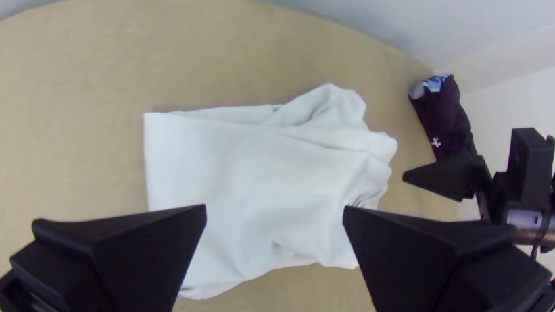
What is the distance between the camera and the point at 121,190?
~203 millimetres

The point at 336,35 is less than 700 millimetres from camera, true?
yes

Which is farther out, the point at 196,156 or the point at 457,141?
the point at 457,141

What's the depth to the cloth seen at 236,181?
~232 millimetres

